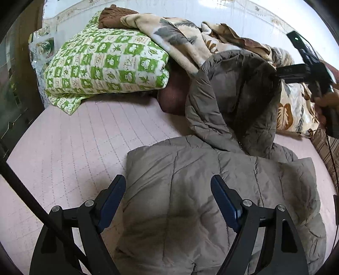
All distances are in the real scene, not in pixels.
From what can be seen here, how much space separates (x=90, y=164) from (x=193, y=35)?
476 millimetres

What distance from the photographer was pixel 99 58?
25.9 cm

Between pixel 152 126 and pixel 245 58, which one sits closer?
pixel 245 58

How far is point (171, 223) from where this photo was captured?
0.414ft

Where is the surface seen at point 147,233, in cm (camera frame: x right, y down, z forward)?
(-2.4, 10.4, 12.0)

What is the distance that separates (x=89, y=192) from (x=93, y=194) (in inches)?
0.45

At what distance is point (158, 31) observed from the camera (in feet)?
0.83

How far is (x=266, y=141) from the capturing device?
10.99 inches

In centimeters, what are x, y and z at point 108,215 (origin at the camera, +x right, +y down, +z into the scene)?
(-4.0, 4.9, 7.0)

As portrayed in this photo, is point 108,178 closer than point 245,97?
Yes

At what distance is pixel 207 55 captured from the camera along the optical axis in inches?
11.78

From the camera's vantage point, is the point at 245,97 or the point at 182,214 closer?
the point at 182,214

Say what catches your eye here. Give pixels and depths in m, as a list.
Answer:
- pink quilted mattress [74,144]: 0.271 m
- grey-brown quilted hooded jacket [195,183]: 0.163 m
- green-and-white checked pillow [106,65]: 0.268 m

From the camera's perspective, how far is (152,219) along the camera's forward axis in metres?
0.13

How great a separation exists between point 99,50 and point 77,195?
1.171ft

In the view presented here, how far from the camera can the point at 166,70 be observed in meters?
0.32

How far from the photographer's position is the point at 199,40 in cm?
30.7

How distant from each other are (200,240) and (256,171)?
0.15 metres
